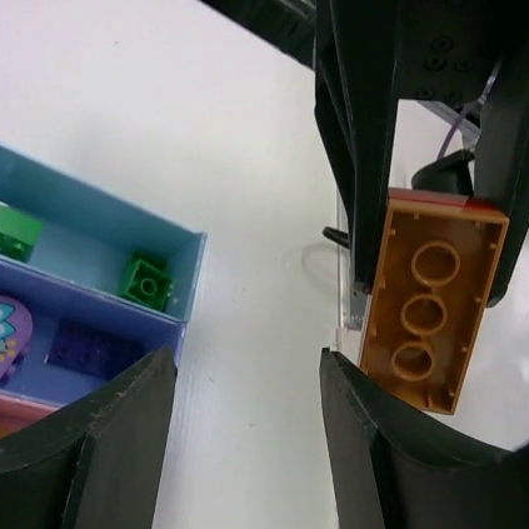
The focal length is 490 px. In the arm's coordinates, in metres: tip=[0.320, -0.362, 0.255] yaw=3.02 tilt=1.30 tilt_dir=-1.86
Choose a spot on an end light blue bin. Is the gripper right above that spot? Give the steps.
End light blue bin: pixel (91, 234)
Where the gripper would land: (75, 440)
Offset right in the picture ≈ -0.011 m (as if seen from straight overhead; perspective puts the point's pixel right of the landing spot)
Offset up in the picture ≈ 0.155 m
Picture right, in the arm's axes = (cos(yaw), sin(yaw)) = (cos(3.02), sin(3.02)) = (-0.993, 0.121)
Picture up, in the arm's axes = (-sin(yaw), cos(yaw)) = (-0.121, -0.993)
Move = offset right * picture right + offset up * picture up = -0.011 * (-0.993, 0.121) + 0.155 * (-0.121, -0.993) = (-0.008, -0.155) m
Target = tip + move = (0.320, -0.362) + (-0.008, -0.155) = (0.312, -0.517) m
Distance to move = sqrt((-0.008)^2 + (-0.155)^2) = 0.155 m
Lined up (within 0.02 m)? 0.155 >= 0.02, so no
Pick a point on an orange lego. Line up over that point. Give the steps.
Orange lego: pixel (442, 240)
Where the gripper would land: (75, 440)
Offset right in the picture ≈ 0.035 m
Offset up in the picture ≈ 0.026 m
Picture right, in the arm's axes = (cos(yaw), sin(yaw)) = (cos(3.02), sin(3.02)) = (-0.993, 0.121)
Picture up, in the arm's axes = (-sin(yaw), cos(yaw)) = (-0.121, -0.993)
Move = offset right * picture right + offset up * picture up = 0.035 * (-0.993, 0.121) + 0.026 * (-0.121, -0.993) = (-0.038, -0.022) m
Target = tip + move = (0.320, -0.362) + (-0.038, -0.022) = (0.282, -0.384) m
Distance to move = sqrt((-0.038)^2 + (-0.022)^2) = 0.044 m
Lined up already (within 0.02 m)? 0.044 >= 0.02, so no
